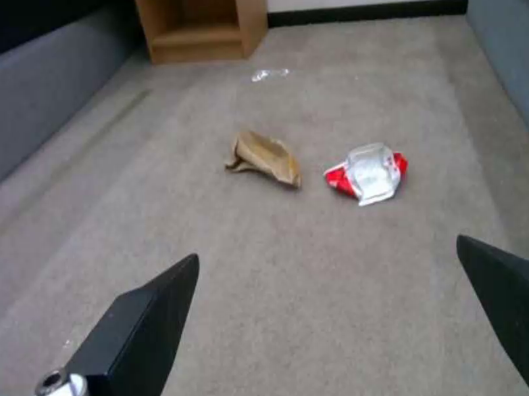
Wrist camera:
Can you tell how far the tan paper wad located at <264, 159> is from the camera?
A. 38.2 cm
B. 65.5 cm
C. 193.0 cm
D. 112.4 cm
B
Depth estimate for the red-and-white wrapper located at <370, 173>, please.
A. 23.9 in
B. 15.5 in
A
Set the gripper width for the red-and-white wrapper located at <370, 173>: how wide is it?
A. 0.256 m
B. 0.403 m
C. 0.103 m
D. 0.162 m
C
